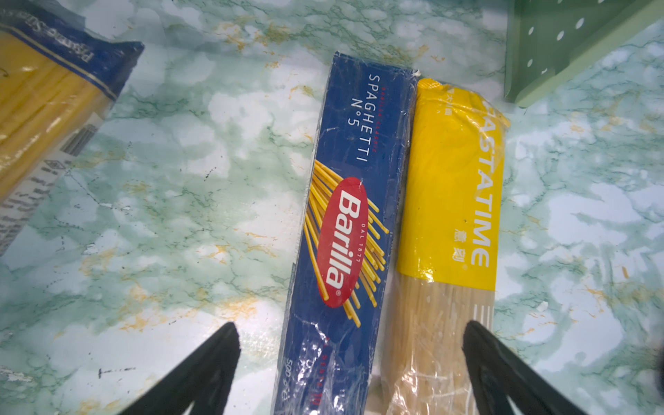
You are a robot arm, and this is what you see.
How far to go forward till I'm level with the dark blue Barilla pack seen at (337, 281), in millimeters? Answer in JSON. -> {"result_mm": 54}
